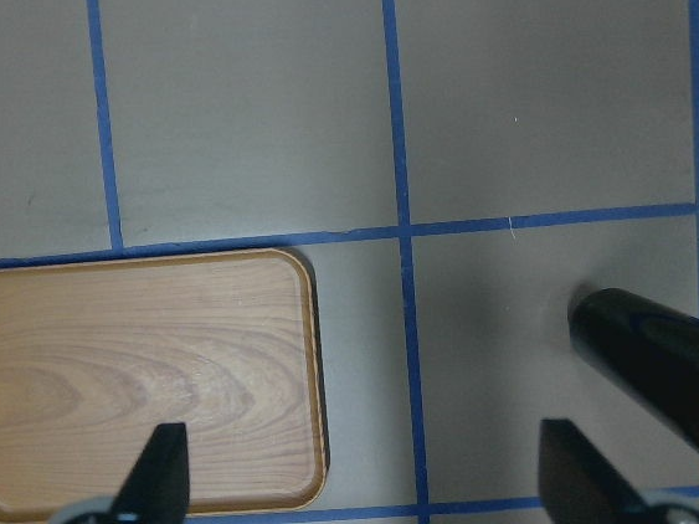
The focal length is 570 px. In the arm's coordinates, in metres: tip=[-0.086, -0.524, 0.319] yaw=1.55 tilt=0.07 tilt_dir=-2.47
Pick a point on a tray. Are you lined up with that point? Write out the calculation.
Tray: at (81, 355)
Spot straight below the gripper: (347, 275)
Offset right in the picture ≈ -0.230 m
Offset up in the picture ≈ -0.068 m
Picture right, in the arm's axes = (cos(yaw), sin(yaw)) = (cos(1.55), sin(1.55)) = (0.021, 1.000)
Picture up, in the arm's axes = (-sin(yaw), cos(yaw)) = (-1.000, 0.021)
Move = offset right * picture right + offset up * picture up = -0.230 * (0.021, 1.000) + (-0.068) * (-1.000, 0.021) = (0.063, -0.231) m
Goal = tip + move = (-0.086, -0.524) + (0.063, -0.231) = (-0.023, -0.755) m
Distance to move = sqrt(0.063^2 + (-0.231)^2) = 0.239 m
Lined up (within 0.02 m)? 0.239 >= 0.02, so no
